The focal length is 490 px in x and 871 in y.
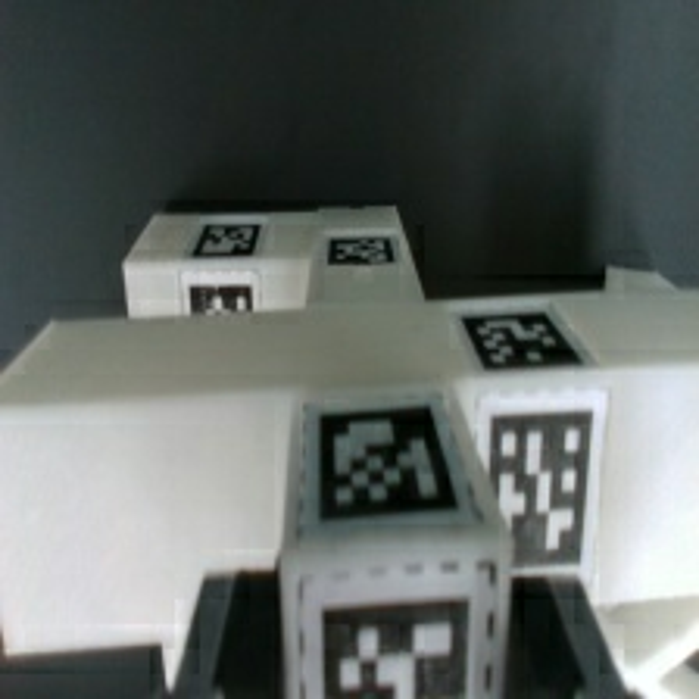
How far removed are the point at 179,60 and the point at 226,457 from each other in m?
0.114

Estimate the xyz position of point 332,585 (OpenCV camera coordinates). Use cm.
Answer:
(-0.3, 1.7, 6.3)

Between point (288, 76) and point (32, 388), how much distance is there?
0.354 ft

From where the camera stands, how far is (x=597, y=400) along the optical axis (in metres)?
0.093

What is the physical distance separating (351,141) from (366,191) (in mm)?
12

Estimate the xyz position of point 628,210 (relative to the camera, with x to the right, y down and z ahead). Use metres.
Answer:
(0.104, -0.029, 0.189)

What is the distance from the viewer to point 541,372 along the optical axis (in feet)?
0.307

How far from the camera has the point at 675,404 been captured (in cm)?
9.3

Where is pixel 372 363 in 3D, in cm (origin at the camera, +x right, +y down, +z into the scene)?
(0.4, 0.2, 9.9)

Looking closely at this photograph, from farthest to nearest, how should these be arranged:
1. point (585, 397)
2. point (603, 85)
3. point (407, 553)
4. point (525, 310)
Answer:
point (603, 85) > point (525, 310) > point (585, 397) > point (407, 553)

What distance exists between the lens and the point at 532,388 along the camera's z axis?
92 millimetres

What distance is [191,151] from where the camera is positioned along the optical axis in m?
0.181

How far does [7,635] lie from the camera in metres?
0.098

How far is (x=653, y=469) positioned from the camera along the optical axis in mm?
95

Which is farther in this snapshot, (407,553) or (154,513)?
(154,513)

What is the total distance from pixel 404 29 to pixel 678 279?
0.122 metres

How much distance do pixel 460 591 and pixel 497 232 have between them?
0.139 metres

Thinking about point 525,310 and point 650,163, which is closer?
point 525,310

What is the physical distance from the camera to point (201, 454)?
93 millimetres

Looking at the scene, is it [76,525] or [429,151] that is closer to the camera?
[76,525]

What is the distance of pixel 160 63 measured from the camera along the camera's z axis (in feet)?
0.576

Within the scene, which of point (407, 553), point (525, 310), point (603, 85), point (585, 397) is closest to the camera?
point (407, 553)

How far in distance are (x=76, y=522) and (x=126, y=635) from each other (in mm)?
16
